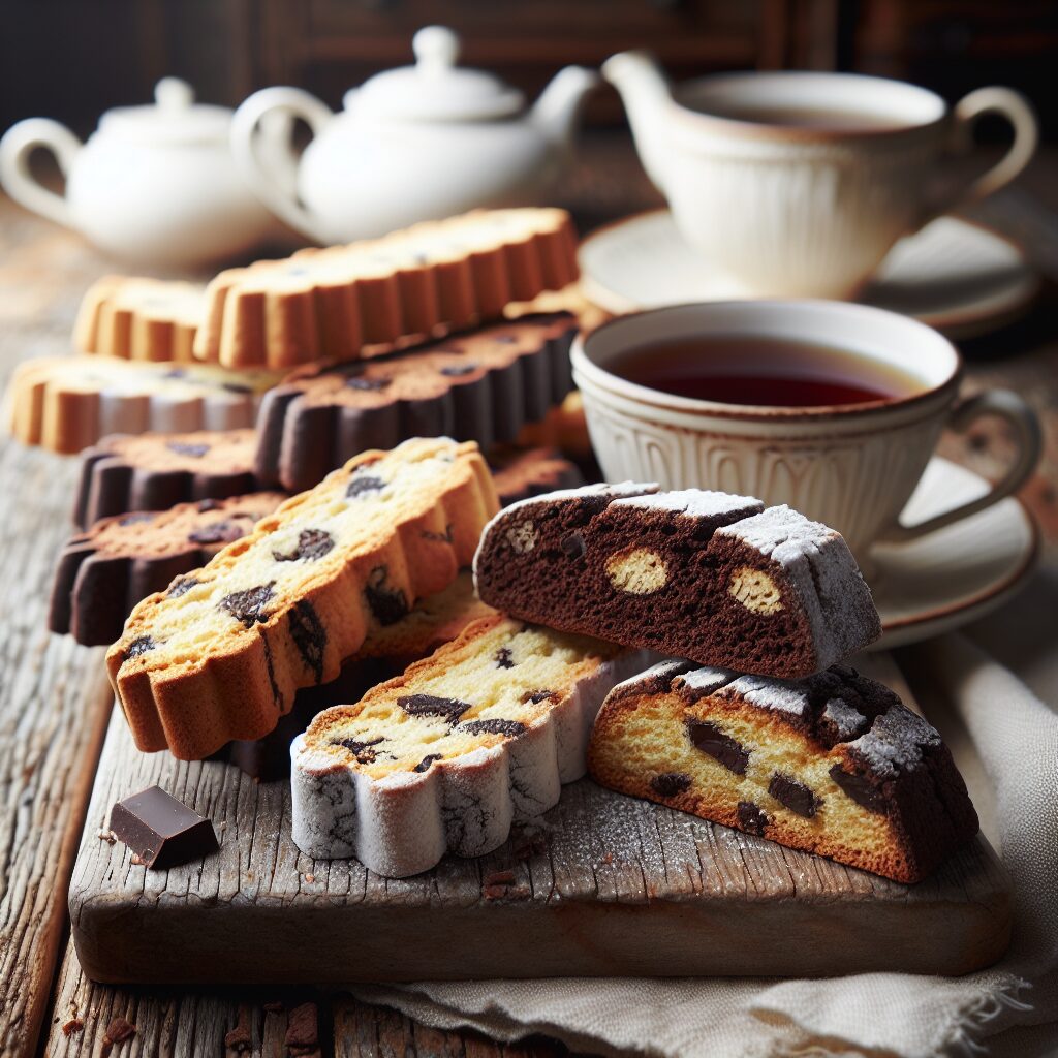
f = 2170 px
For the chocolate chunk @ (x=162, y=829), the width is 0.6 inches.
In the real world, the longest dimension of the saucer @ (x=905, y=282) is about 6.2 inches.
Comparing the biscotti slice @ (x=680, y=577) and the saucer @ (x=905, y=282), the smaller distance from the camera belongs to the biscotti slice.
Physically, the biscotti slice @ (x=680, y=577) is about 3.5 inches in length.
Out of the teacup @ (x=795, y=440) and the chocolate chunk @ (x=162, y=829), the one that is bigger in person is the teacup.
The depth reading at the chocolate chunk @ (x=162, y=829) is 18.7 inches.
